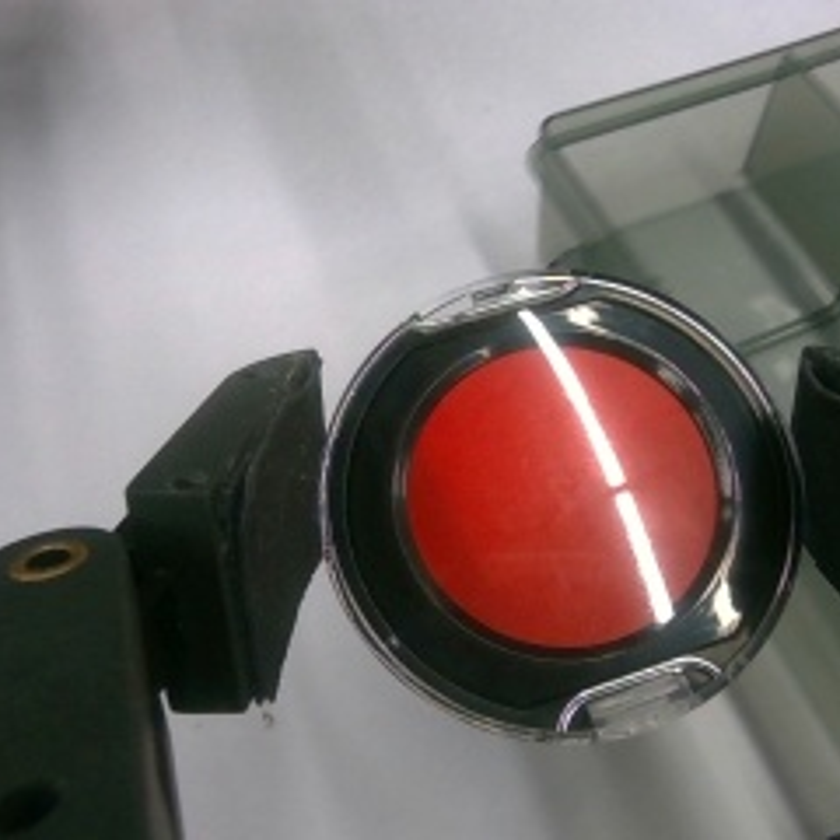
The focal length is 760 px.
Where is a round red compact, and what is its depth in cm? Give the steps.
Position in the image: (561, 470)
Opposite edges: (323, 505), (796, 505)
Size in the image = 796 - 323 = 473 px
Actual size ≈ 5.4 cm
Distance from the camera = focal length * actual size / size in the image = 760 * 5.4 / 473 = 8.7 cm
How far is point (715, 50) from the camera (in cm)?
24.0
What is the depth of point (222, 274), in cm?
19.5
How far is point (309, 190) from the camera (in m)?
0.21
